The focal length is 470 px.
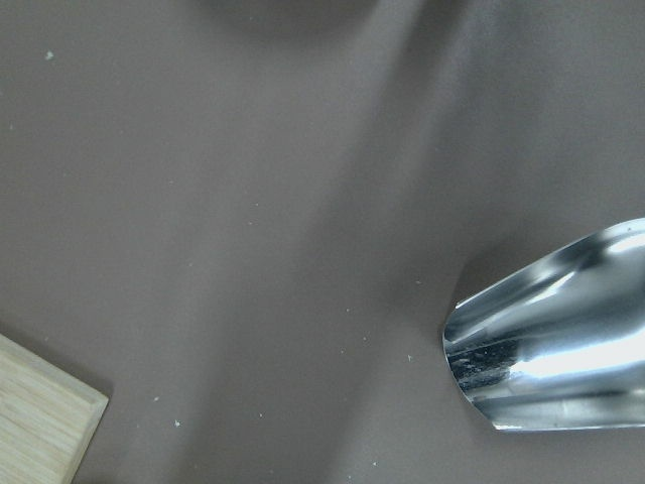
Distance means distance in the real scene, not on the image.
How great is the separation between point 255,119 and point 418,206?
11.1 cm

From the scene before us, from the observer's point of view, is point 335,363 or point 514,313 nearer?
point 514,313

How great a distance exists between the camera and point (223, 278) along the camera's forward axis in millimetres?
280

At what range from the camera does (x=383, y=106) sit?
0.899 ft

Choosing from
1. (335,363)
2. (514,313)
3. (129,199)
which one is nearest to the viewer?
(514,313)

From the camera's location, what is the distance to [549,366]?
0.800ft

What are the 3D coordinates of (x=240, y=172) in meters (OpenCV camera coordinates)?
(-0.051, -0.041, 0.282)

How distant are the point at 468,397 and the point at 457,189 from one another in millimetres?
116

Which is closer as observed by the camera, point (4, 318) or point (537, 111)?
point (537, 111)

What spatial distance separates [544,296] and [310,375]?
136 millimetres

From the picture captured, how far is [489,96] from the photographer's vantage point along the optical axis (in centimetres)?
26.7

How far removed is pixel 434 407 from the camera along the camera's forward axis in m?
0.262

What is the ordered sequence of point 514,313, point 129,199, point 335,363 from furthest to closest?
1. point 129,199
2. point 335,363
3. point 514,313

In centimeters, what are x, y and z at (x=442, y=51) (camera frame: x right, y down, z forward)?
(6.9, -11.0, 27.2)

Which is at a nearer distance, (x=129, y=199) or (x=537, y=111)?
(x=537, y=111)

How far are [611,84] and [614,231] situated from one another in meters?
0.086

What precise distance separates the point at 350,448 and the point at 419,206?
0.473 ft

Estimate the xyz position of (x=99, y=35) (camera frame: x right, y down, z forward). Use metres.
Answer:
(-0.144, -0.132, 0.299)

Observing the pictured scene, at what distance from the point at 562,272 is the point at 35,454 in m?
0.315

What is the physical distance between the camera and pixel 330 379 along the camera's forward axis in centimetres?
27.0

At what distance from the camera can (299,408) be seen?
0.890 ft

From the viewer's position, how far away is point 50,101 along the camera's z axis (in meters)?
0.300

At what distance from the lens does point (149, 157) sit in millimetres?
290
